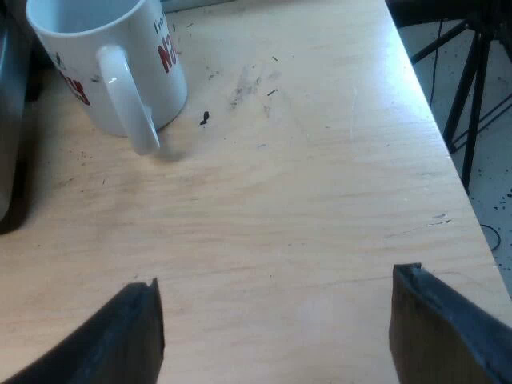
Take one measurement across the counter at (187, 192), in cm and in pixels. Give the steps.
Real size ≈ 30.2 cm
Edges: (26, 192), (464, 192)
Apparent size = 464 − 26 = 438 px
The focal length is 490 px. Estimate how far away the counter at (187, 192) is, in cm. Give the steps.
Distance from the camera = focal length × real size / apparent size = 490 × 30.2 / 438 = 33.8 cm
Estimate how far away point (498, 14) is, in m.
0.845
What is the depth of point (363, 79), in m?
0.380
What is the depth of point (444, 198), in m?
0.316
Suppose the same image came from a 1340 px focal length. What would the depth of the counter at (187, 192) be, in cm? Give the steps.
Distance from the camera = focal length × real size / apparent size = 1340 × 30.2 / 438 = 92.4 cm
